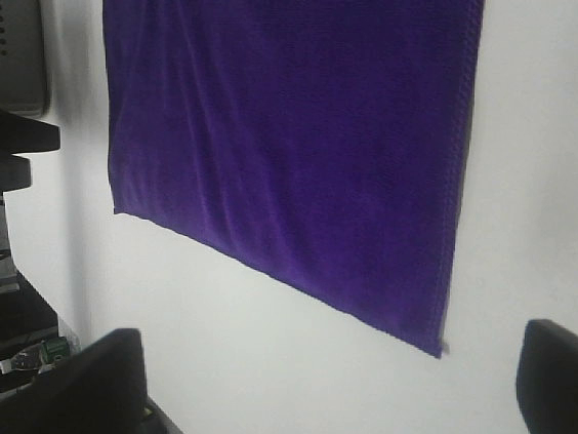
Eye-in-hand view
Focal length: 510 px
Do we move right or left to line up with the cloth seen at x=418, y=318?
Right

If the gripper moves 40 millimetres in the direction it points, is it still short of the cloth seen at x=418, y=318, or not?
Yes

